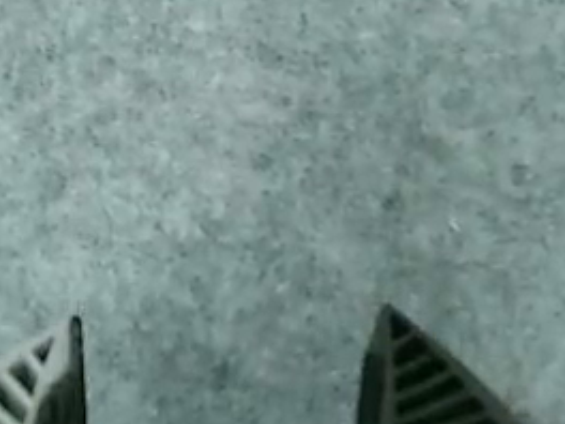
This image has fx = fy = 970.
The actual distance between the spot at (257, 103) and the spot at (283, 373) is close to 2 inches.
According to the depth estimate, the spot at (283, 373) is 7 inches from the camera.
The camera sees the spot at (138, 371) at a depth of 7 inches.
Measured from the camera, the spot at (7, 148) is 7 inches away.
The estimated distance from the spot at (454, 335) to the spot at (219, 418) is 2 inches.
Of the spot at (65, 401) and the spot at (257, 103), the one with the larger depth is the spot at (257, 103).
